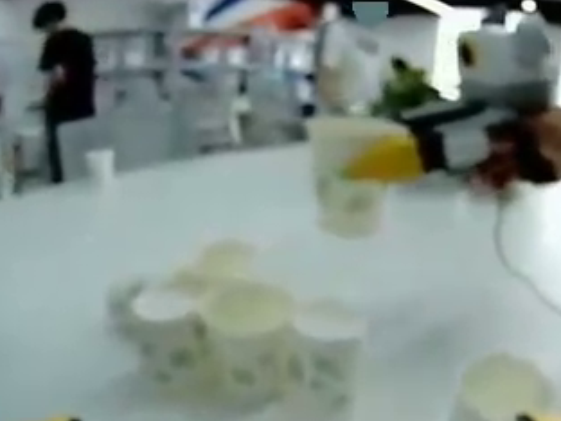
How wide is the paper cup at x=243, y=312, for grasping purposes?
Edge to edge, the paper cup at x=243, y=312 spans 0.056 m.

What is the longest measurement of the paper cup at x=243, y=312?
The true length of the paper cup at x=243, y=312, not its pixel size, is 0.099 m.

